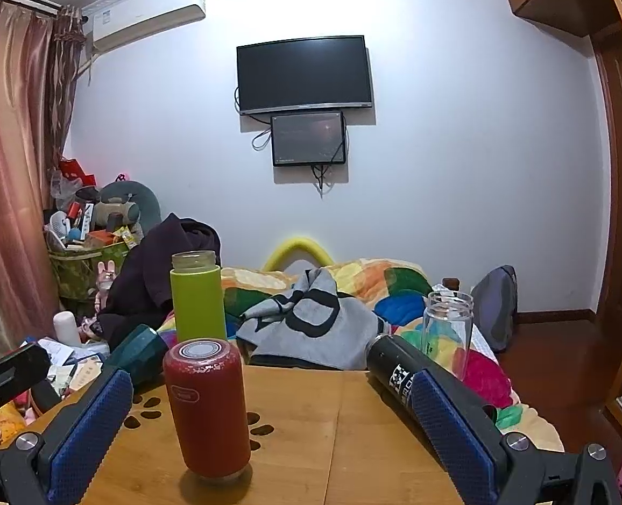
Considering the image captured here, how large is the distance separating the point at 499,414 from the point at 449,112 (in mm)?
1712

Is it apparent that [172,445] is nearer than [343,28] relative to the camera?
Yes

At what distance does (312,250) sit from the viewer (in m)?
1.947

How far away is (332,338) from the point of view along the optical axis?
64.0 cm

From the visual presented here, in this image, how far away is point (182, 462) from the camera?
0.257m

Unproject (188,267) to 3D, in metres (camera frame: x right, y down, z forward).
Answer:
(-0.140, 0.016, 0.365)

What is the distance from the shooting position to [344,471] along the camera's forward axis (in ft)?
0.844

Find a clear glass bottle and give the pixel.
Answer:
(447, 327)

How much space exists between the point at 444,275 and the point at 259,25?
189.1 cm

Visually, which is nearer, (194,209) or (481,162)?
(481,162)

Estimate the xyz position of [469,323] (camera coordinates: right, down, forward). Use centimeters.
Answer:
(20.2, 8.4, 37.9)

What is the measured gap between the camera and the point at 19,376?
3.77 inches

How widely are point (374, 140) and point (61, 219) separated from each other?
2009mm

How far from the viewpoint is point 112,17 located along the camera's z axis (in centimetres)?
158.2

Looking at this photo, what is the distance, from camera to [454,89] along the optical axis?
166.9 cm

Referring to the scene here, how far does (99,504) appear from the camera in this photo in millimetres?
179

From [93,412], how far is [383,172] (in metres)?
1.885

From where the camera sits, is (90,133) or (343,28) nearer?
(343,28)

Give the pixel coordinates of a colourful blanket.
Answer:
(363, 292)
